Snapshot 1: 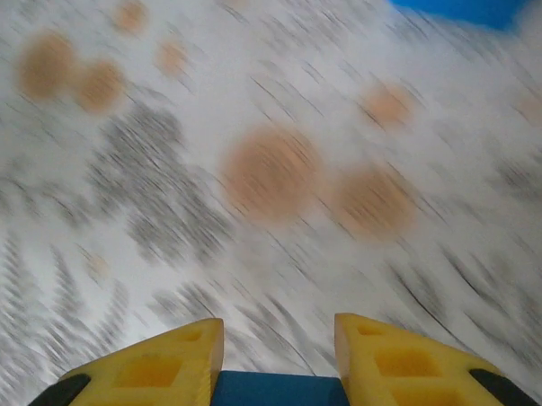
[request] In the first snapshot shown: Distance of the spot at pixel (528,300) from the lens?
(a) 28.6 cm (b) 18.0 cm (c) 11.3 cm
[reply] (c) 11.3 cm
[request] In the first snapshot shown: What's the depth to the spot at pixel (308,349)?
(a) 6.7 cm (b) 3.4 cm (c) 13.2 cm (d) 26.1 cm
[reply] (c) 13.2 cm
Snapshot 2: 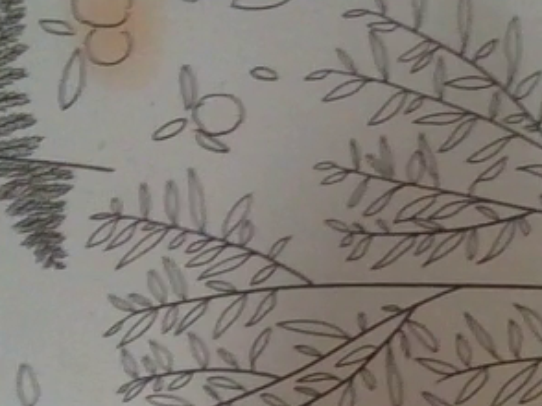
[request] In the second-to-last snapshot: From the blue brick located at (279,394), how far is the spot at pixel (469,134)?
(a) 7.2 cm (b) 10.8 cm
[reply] (b) 10.8 cm
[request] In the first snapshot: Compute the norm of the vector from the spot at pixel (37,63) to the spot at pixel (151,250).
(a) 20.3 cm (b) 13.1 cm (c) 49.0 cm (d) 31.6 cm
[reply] (b) 13.1 cm
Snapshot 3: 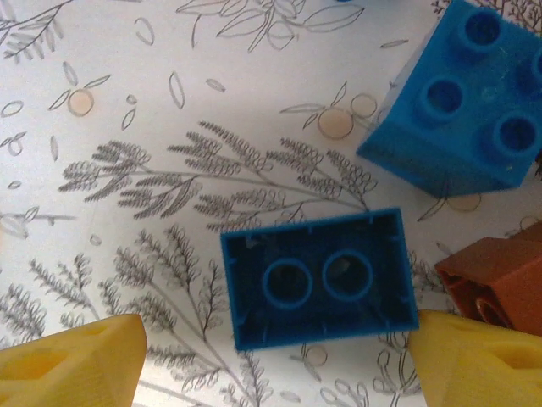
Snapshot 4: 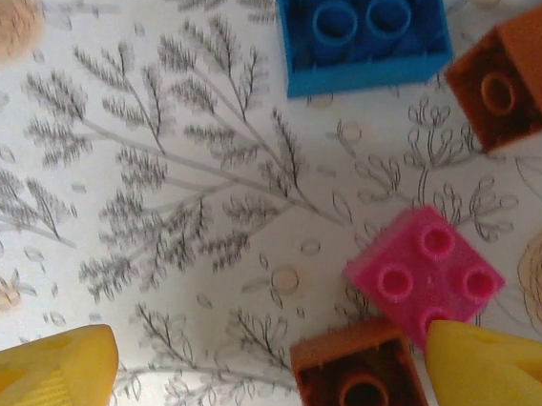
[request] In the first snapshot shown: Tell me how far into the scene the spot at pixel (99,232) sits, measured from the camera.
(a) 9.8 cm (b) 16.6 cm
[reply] (b) 16.6 cm
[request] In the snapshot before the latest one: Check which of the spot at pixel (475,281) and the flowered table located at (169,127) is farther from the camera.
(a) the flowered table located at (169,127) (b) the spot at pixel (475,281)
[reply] (a) the flowered table located at (169,127)
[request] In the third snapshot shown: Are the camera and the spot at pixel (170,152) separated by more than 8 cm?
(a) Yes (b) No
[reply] (a) Yes
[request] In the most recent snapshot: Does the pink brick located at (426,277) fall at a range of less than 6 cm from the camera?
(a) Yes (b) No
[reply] (b) No
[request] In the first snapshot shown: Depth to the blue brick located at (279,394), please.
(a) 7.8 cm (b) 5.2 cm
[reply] (a) 7.8 cm
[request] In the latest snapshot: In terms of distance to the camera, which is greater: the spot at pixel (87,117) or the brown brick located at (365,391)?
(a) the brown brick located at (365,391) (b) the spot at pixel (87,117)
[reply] (b) the spot at pixel (87,117)
